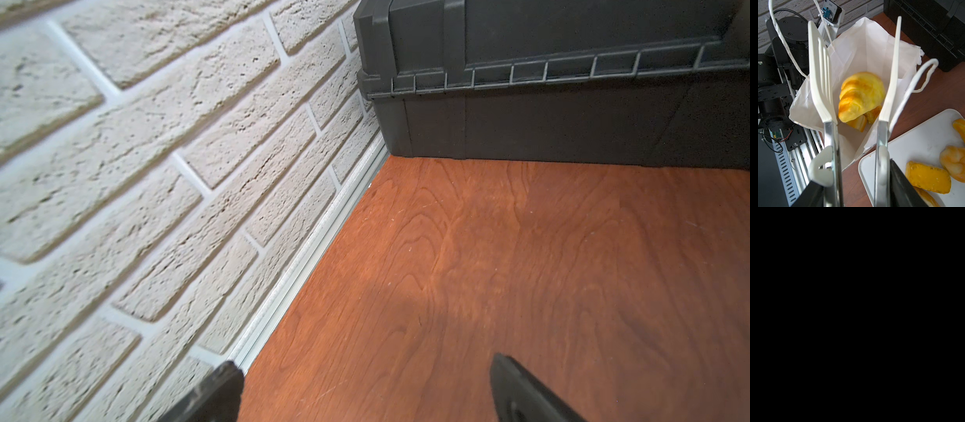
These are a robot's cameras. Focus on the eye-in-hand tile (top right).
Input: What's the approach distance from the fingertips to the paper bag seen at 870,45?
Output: 19.4 cm
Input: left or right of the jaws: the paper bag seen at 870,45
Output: right
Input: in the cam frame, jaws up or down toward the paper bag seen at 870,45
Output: up
